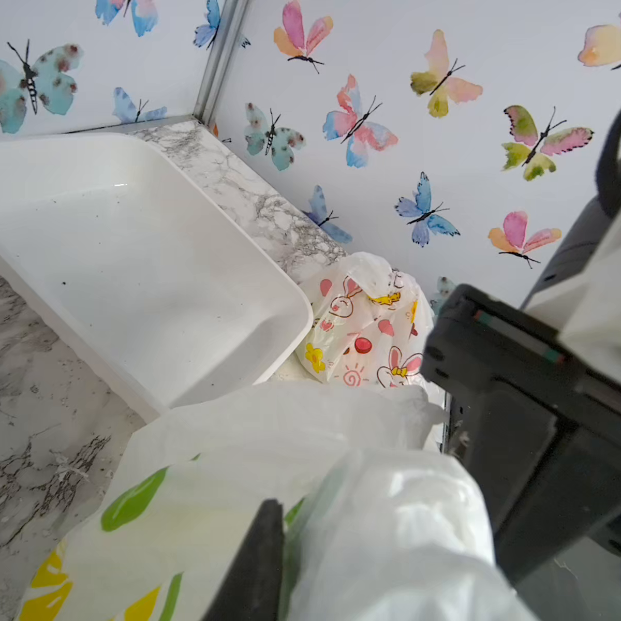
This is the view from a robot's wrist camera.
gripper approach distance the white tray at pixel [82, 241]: 346 millimeters
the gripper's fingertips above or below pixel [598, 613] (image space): Above
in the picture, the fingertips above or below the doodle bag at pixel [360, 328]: Below
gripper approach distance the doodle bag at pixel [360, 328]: 362 millimeters
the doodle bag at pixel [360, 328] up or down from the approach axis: Down
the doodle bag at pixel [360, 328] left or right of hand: Right
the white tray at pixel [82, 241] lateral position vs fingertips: 277 millimeters left
